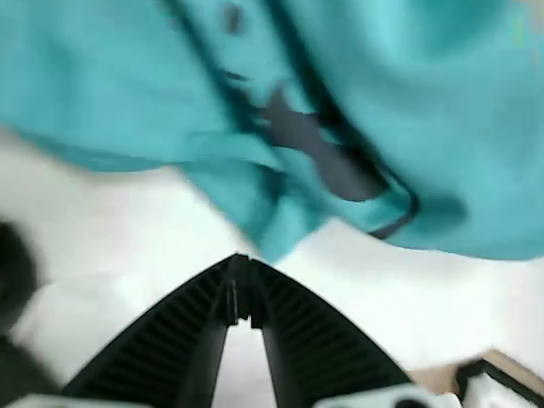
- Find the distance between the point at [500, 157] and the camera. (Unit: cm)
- roughly 17.9 cm
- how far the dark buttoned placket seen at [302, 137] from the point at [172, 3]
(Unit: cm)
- roughly 7.5 cm
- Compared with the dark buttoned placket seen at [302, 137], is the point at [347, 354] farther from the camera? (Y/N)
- N
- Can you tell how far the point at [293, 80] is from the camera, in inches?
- roughly 7.3 in
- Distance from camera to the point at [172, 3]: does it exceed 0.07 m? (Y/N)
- Y
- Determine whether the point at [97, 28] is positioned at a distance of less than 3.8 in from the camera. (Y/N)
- N
